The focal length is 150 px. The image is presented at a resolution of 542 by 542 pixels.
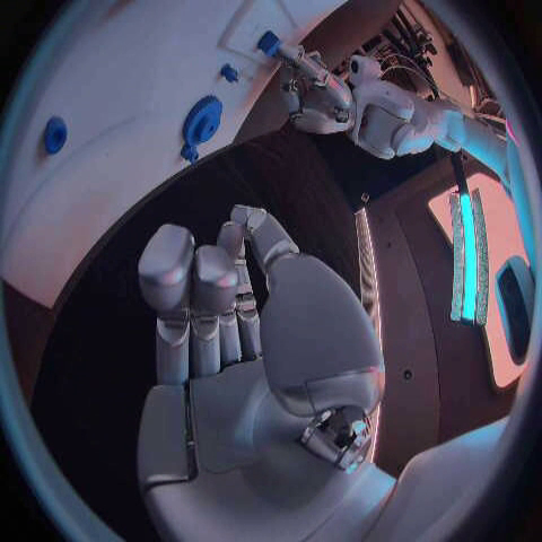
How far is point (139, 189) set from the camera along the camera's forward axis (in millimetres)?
136

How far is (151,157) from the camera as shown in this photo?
122mm

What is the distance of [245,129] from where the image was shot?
0.300 metres

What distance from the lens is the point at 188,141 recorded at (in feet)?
0.480

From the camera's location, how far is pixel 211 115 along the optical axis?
0.141 m

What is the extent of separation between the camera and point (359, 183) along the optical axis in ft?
7.972

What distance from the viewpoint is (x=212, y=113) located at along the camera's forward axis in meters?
0.140

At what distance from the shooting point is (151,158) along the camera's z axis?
0.123 m
